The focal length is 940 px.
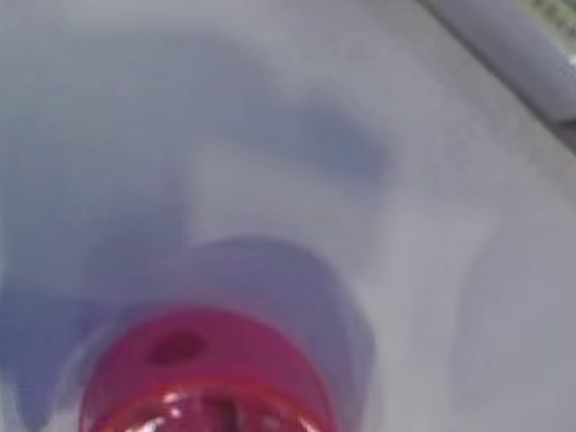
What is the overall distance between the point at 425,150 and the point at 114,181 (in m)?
0.039

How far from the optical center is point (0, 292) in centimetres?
12.2

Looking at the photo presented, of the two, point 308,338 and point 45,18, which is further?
point 308,338

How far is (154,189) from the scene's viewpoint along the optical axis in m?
0.119

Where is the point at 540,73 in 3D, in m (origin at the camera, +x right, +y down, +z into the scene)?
(0.028, -0.016, 0.111)

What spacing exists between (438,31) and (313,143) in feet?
0.064

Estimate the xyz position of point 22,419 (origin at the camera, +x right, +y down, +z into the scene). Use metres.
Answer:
(-0.038, 0.029, 0.130)

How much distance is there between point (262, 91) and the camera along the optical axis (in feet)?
0.380

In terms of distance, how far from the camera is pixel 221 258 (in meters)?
0.124

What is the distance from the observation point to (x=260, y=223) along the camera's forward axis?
0.123 m

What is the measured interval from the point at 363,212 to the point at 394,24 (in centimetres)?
2.4

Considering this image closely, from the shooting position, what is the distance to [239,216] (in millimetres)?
122

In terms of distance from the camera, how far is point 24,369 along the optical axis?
0.417ft

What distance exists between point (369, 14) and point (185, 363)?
0.154ft

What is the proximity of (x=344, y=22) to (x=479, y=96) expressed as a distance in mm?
20

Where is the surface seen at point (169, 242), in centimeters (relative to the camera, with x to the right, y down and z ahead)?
(-1.5, 0.3, 12.2)

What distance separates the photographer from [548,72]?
0.111 meters

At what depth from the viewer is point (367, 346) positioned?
5.23 inches

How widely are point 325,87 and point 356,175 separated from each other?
0.012 meters
